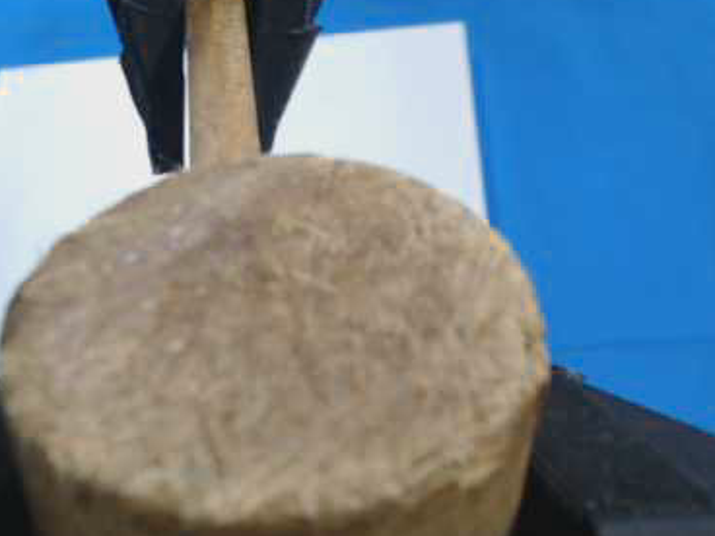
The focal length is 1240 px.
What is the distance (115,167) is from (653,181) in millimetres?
225

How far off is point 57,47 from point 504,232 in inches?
10.29

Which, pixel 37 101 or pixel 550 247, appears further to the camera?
pixel 37 101

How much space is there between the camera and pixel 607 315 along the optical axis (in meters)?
0.45

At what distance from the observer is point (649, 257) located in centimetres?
46.7

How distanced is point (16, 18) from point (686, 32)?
33.2 centimetres

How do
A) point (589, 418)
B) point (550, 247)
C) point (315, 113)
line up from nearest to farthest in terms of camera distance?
point (589, 418) < point (550, 247) < point (315, 113)

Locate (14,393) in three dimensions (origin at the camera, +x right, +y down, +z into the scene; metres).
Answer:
(-0.027, 0.010, 0.094)

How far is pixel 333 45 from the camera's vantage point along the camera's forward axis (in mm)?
583

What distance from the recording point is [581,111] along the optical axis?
0.53 metres

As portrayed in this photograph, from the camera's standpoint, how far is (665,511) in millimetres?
113

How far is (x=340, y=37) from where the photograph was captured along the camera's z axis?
586 millimetres

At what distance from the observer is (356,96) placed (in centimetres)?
55.2

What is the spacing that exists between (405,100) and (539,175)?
76 mm

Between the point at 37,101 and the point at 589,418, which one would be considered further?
the point at 37,101

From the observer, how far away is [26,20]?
0.63 metres

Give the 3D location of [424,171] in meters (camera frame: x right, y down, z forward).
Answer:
(0.027, -0.039, 0.510)

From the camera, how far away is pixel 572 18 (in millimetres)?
583

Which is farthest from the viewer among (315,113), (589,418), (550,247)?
(315,113)

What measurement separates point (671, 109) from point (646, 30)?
0.06m

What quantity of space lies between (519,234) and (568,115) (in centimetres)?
7.6

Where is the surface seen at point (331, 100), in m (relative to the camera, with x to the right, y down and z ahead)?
(-0.012, -0.075, 0.552)
